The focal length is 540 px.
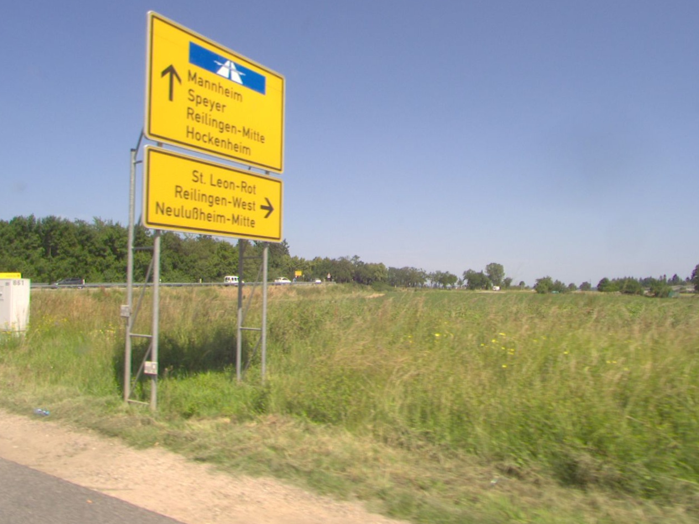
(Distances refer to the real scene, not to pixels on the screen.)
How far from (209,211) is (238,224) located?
0.49 meters

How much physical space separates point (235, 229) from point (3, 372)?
464 cm

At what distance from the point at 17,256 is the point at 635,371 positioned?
82.7 metres

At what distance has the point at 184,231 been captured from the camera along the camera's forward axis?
6.75 m

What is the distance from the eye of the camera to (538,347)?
7.20 m

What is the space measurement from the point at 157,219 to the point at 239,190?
1.34 meters

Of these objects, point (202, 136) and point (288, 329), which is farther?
point (288, 329)

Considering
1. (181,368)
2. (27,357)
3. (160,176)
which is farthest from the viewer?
(27,357)

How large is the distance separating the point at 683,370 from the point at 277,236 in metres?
5.23

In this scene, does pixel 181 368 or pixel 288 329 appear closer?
pixel 181 368

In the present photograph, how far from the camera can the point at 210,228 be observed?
22.4 ft

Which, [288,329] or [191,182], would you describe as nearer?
[191,182]

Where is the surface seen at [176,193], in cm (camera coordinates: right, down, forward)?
(-203, -77, 641)

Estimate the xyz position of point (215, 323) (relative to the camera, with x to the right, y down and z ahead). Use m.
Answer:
(-2.32, 1.01, 9.39)

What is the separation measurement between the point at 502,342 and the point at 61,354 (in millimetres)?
6953

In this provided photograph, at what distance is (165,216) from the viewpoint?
6280 mm

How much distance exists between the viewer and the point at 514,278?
318 inches

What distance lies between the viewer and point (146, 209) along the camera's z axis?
245 inches

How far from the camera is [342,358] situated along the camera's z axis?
22.0 ft

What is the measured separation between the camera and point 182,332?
9004mm

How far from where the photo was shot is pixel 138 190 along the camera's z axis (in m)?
6.18

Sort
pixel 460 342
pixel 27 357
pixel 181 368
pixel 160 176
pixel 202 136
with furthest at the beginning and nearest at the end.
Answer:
pixel 27 357
pixel 181 368
pixel 460 342
pixel 202 136
pixel 160 176

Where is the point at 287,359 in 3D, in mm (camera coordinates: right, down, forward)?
(-1031, 1546, 8975)
